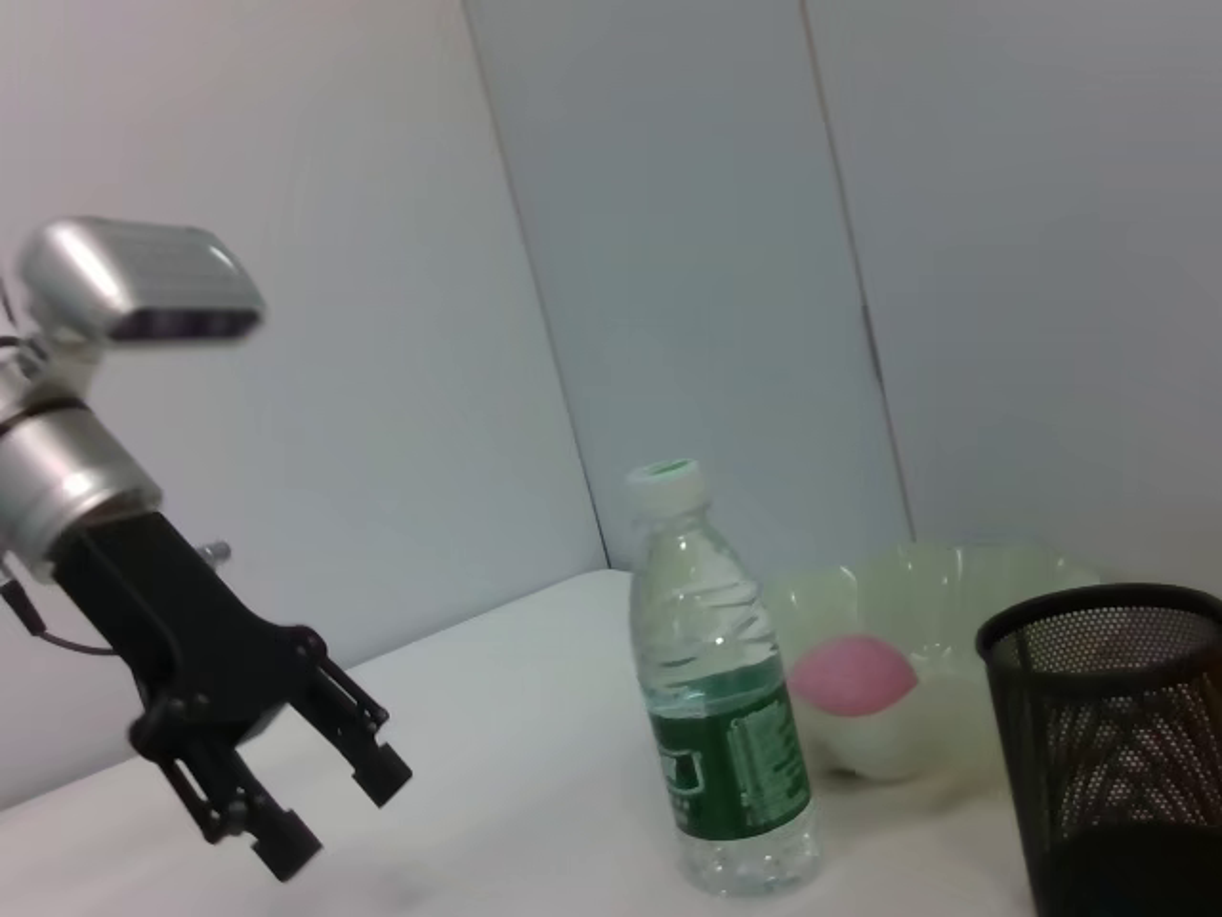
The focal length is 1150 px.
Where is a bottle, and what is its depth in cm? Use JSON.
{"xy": [726, 709], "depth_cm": 45.6}
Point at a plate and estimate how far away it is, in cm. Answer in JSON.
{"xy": [955, 595], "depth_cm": 65.9}
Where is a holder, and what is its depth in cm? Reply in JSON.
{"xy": [1117, 747], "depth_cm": 36.9}
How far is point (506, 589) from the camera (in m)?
1.006
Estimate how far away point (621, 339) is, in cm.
92.6
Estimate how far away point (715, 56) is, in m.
0.732
